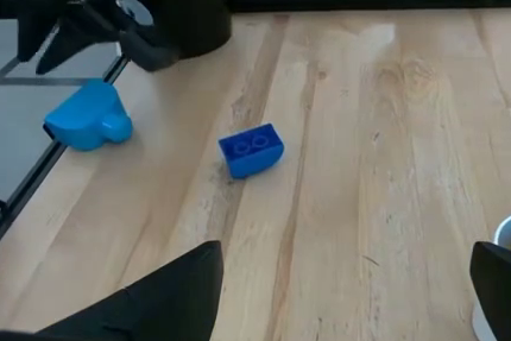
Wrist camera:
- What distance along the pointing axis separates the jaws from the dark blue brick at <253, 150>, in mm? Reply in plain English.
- For the fingertips to be even with the dark blue brick at <253, 150>, the arm must advance 215 mm.
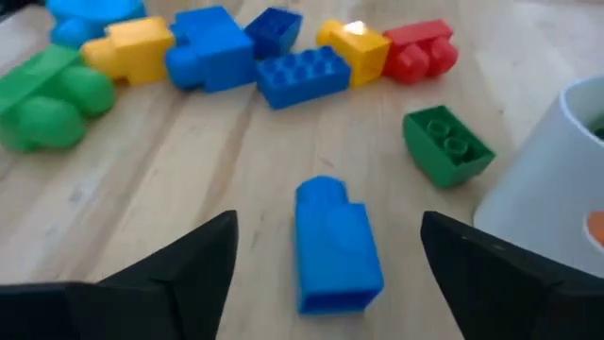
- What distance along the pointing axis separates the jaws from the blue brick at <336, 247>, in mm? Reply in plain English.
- For the fingertips to be even with the blue brick at <336, 247>, the arm must advance 10 mm.
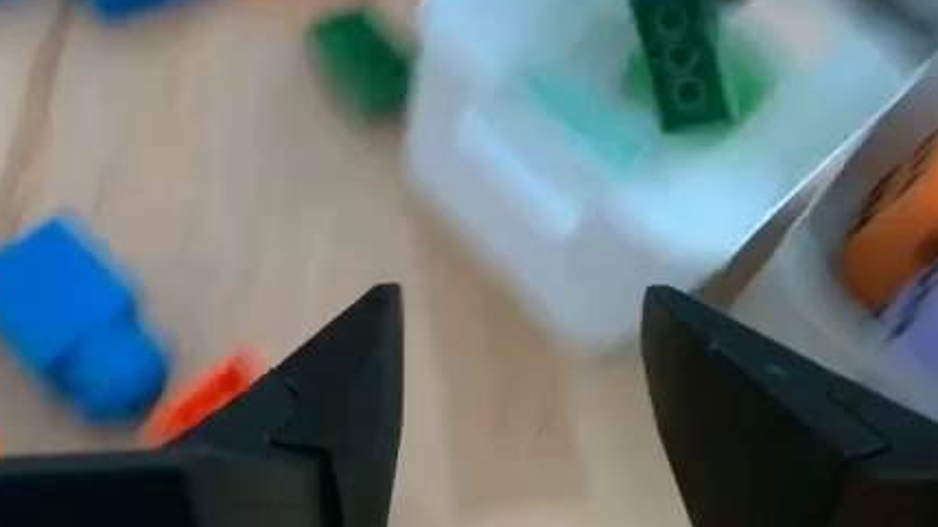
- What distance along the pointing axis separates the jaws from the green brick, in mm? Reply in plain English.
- For the fingertips to be even with the green brick, the arm must advance 202 mm.
